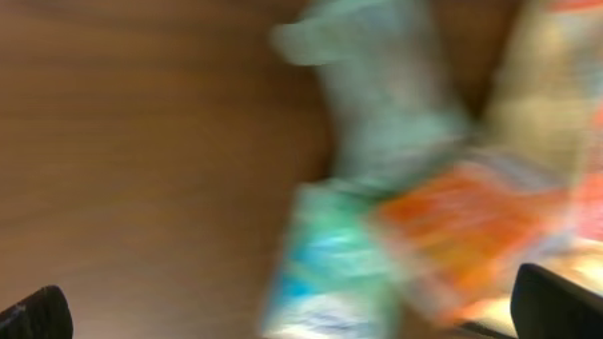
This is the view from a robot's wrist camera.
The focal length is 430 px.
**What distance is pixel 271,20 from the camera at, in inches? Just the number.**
9.4

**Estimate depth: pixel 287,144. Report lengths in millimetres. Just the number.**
237

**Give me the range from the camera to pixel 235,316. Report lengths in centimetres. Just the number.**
22.6

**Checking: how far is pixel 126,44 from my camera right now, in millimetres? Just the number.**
224

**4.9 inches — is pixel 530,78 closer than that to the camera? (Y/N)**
N

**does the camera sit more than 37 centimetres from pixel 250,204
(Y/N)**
N

